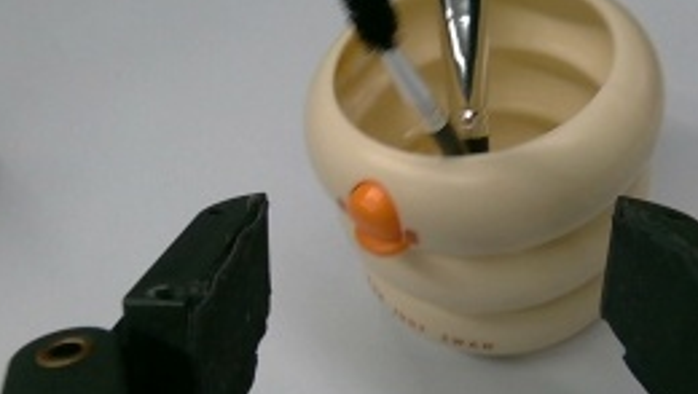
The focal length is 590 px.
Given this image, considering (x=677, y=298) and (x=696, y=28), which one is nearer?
(x=677, y=298)

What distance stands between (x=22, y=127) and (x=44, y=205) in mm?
85

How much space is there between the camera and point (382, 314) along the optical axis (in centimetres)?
22.9

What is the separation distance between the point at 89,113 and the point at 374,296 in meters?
0.242

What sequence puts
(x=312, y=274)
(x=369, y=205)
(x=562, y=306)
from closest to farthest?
1. (x=369, y=205)
2. (x=562, y=306)
3. (x=312, y=274)

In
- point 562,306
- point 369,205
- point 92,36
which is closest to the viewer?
point 369,205

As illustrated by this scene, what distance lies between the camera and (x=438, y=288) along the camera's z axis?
0.170 meters

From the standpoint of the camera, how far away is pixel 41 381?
6.2cm

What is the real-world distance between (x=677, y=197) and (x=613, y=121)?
0.108 m

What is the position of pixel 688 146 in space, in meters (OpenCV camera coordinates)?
(0.142, -0.021, 0.235)

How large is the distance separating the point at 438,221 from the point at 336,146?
0.035 meters

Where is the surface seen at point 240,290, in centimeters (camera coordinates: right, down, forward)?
(-1.5, 1.3, 8.3)

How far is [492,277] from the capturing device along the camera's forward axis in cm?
16.0

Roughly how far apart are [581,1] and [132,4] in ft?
1.245

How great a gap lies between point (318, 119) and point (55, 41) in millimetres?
371

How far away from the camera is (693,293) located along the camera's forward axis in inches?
2.88

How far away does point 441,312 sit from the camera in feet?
0.615

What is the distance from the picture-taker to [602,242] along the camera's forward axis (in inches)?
6.38

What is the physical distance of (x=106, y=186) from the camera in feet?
1.072

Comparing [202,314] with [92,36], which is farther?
[92,36]

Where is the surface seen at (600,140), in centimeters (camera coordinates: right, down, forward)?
(6.1, -1.4, 13.8)

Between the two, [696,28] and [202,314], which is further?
[696,28]

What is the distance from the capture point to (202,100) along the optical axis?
34.9 centimetres
